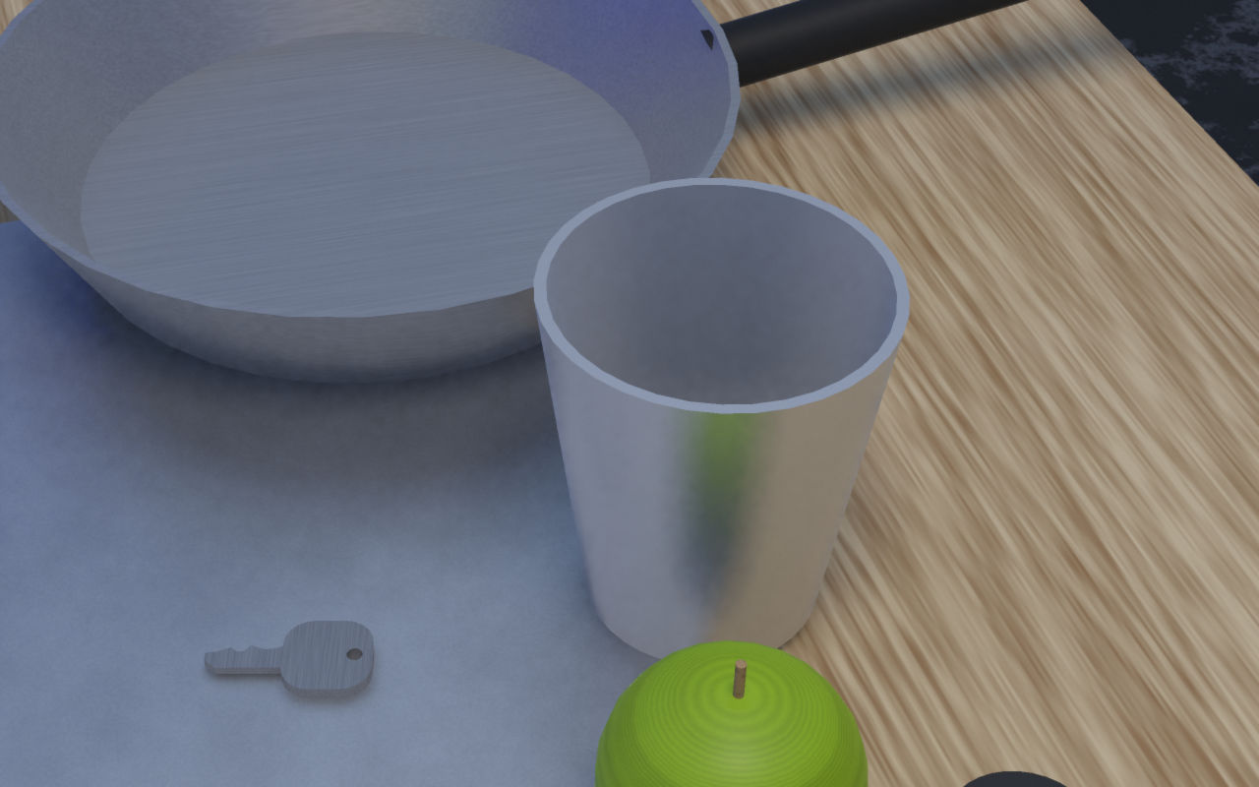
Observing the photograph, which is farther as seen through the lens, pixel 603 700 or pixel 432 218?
pixel 432 218

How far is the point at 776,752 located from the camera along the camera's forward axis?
1.474 feet

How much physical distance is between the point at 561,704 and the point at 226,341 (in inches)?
6.01

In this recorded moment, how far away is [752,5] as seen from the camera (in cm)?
79.0

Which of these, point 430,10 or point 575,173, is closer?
point 575,173

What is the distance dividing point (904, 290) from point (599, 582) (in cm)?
11.0

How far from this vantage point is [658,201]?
0.53m

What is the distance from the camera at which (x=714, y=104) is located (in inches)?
26.22

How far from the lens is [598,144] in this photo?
27.81 inches

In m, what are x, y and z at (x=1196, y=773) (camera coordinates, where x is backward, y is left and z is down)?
(-0.520, -0.141, 0.095)

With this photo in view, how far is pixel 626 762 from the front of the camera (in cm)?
45.8

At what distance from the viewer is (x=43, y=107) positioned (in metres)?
0.68

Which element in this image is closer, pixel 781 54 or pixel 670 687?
pixel 670 687

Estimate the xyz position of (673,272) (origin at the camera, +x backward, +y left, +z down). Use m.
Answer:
(-0.540, -0.011, -0.031)

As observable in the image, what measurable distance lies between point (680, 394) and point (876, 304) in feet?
0.24

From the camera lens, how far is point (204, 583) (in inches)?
21.89

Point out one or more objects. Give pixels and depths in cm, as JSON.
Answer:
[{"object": "cup", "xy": [714, 331], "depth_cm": 55.1}]

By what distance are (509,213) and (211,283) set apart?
0.323 feet
